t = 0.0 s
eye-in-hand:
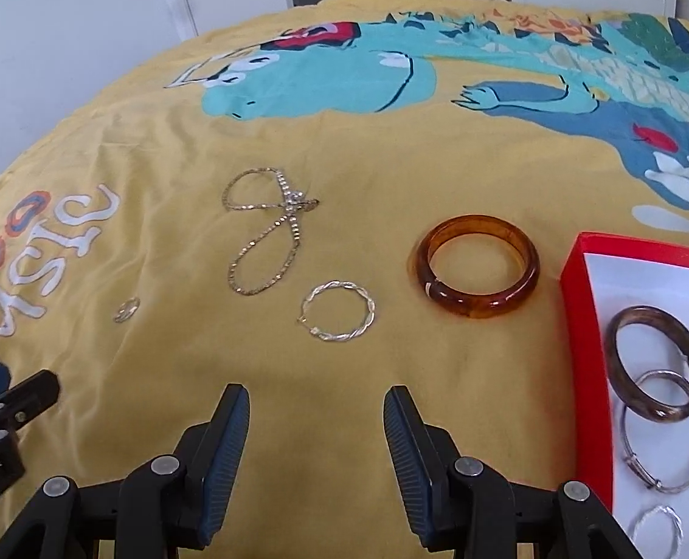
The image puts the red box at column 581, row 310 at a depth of 16.4 cm.
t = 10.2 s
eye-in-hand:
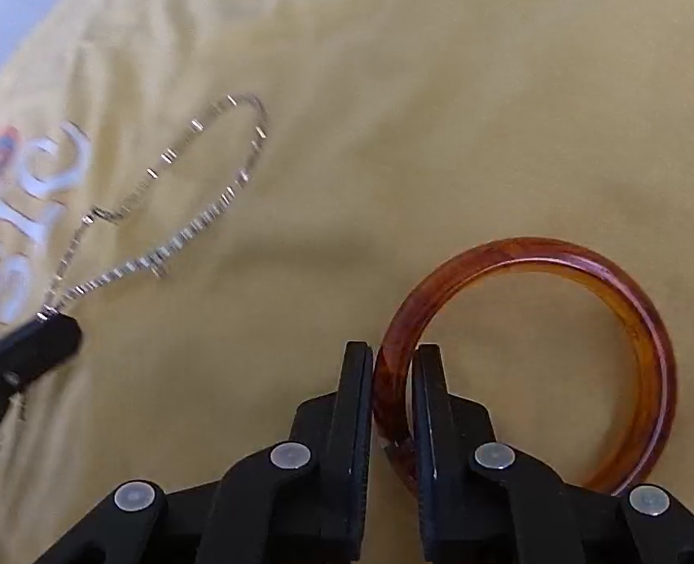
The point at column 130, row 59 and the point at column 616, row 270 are 33.9 cm apart.
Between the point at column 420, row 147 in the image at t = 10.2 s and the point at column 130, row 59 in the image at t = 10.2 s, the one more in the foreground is the point at column 420, row 147 in the image at t = 10.2 s.
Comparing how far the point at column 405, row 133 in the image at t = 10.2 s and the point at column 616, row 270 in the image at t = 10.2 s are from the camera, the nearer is the point at column 616, row 270 in the image at t = 10.2 s.
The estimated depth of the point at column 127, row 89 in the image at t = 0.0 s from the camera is 63.3 cm.
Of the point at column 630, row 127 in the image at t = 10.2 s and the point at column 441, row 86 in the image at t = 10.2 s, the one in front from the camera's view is the point at column 630, row 127 in the image at t = 10.2 s.
